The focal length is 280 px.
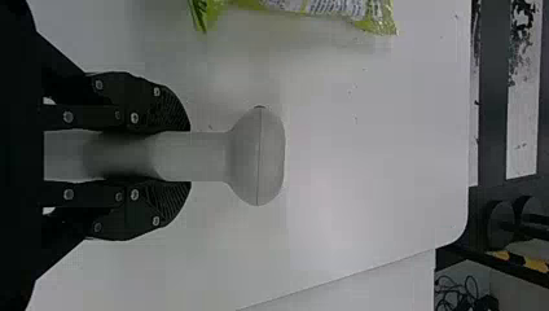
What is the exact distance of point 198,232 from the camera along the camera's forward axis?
0.819 feet

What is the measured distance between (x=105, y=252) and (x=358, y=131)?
26.8 centimetres

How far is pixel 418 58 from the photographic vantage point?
35.8cm

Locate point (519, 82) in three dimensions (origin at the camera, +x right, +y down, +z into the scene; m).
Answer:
(1.612, -0.482, 1.866)

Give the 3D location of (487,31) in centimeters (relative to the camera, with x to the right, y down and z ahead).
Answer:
(125.4, -73.8, 167.6)

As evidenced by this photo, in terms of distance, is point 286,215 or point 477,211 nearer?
point 286,215

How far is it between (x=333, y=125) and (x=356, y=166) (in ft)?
0.188

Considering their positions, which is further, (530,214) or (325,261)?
(530,214)

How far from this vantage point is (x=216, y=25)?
24.5cm

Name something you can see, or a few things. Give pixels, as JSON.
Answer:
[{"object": "scanner", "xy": [259, 156]}, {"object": "green bag", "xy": [324, 8]}]

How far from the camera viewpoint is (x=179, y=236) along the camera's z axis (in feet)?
0.797

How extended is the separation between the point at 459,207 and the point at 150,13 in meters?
0.457

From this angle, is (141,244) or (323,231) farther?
(323,231)

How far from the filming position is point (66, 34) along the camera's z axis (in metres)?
0.200

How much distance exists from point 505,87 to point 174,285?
88.83 inches

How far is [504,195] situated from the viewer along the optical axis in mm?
1856

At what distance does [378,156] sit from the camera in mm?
336

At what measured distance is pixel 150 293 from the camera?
0.770ft
